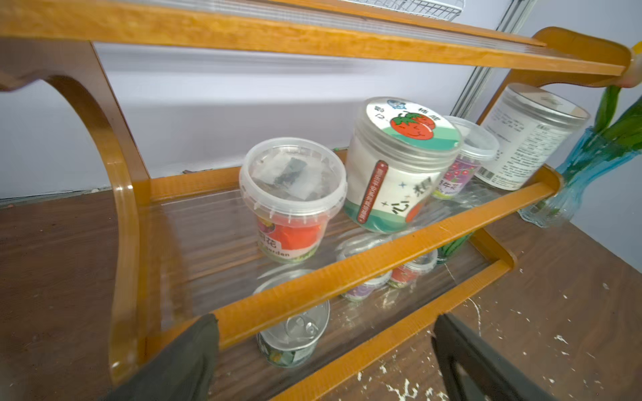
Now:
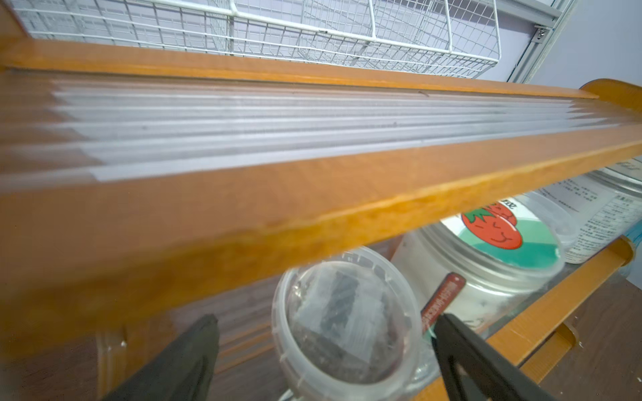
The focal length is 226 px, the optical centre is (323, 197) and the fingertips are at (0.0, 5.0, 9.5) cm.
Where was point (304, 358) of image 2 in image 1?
[260, 191]
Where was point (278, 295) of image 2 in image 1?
[243, 162]
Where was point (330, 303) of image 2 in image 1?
[283, 172]
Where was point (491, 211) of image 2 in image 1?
[417, 120]
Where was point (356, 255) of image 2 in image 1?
[309, 149]
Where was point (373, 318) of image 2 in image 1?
[313, 181]
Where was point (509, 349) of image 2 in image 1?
[433, 237]
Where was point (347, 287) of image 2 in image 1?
[297, 165]
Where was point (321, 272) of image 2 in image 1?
[279, 157]
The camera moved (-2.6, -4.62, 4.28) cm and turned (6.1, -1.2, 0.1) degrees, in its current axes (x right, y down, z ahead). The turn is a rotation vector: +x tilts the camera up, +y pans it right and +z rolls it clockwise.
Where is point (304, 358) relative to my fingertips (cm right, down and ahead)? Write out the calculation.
In image 1: (260, 191)
Lens distortion: small, but non-square pixels can throw off triangulation
Depth ≈ 8.6 cm
Right of the camera ≈ -0.7 cm
Down from the camera ≈ 5.7 cm
Offset = (right, down, depth) - fingertips = (-0.7, 5.7, 8.6) - (0.0, 5.0, 9.5) = (-0.7, 0.7, -0.9) cm
If I closed now, would that point be between the fingertips? yes
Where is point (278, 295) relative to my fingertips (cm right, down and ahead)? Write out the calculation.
In image 1: (243, 162)
Lens distortion: small, but non-square pixels can throw off triangulation
Depth ≈ 10.2 cm
Right of the camera ≈ -2.1 cm
Down from the camera ≈ 4.1 cm
Offset = (right, down, depth) - fingertips = (-2.1, 4.1, 10.2) - (0.0, 5.0, 9.5) = (-2.1, -0.9, 0.7) cm
If I closed now, would that point be between the fingertips? maybe
